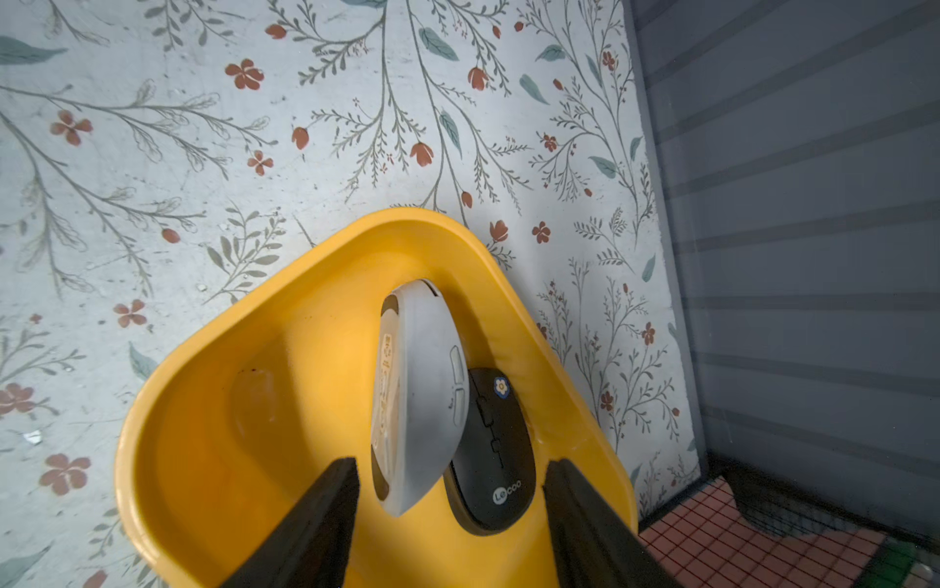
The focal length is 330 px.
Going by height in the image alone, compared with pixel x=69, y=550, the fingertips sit higher.
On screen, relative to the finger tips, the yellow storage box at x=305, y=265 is higher.
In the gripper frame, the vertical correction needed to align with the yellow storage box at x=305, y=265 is 4 centimeters up.
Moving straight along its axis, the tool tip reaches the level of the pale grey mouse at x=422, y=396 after 4 centimeters.
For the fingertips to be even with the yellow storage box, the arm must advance 6 centimeters.
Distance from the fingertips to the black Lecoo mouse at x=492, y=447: 11 centimeters.
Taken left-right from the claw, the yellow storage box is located 6 centimeters left.
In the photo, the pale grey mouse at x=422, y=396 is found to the left of the gripper.
